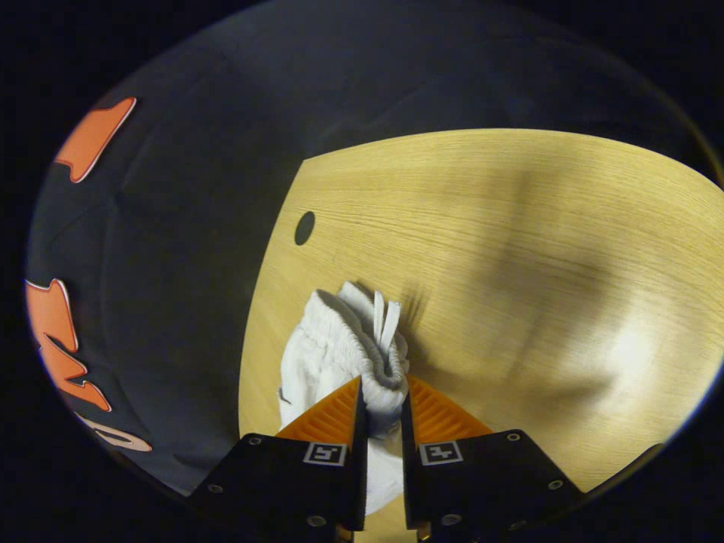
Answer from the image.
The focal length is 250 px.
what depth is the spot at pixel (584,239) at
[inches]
3.8 inches

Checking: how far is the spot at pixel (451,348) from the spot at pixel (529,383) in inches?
2.4 inches

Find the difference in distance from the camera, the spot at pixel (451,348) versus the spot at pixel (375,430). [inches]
2.2 inches

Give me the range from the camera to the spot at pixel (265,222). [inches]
17.1 inches

